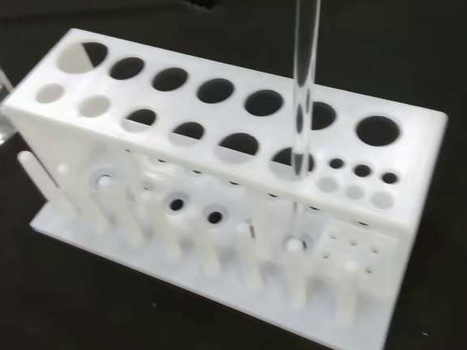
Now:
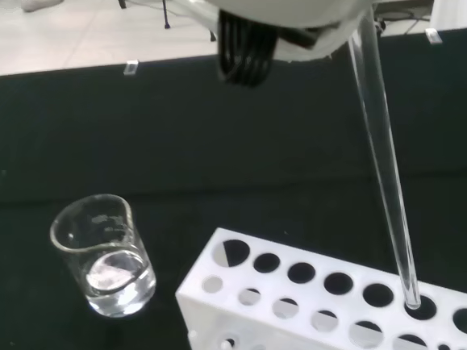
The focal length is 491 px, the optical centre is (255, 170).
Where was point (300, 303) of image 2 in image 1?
[160, 114]
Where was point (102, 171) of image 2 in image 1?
out of view
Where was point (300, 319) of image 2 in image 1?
[157, 132]
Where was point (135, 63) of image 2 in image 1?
out of view
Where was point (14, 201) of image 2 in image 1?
out of view
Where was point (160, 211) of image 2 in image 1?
[38, 35]
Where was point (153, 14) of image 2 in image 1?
out of view
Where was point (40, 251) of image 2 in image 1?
out of view
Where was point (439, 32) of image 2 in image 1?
out of view
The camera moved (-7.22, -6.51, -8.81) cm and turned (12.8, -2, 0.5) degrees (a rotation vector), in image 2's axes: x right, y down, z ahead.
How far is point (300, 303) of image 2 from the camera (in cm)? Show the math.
Match in image 1: (160, 114)
Lens distortion: small
Corrected for the turn = (160, 114) rotated by (-12.8, 2, -0.5) degrees = (178, 225)
Disparity in x = 178 - 300 = -122 px
Pixels from centre = 178 - 255 = -77 px
Depth = (focal length * move right - pixels from centre * move ahead) / disparity = (491 * (-7.22) - (-77) * (-8.81)) / (-122) = (-3545.02 - 678.37) / (-122) = -4223.39 / (-122) = 34.6 cm
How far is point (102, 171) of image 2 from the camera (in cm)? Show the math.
Match in image 1: out of view, so can't triangulate
Depth by eye: about 63.1 cm
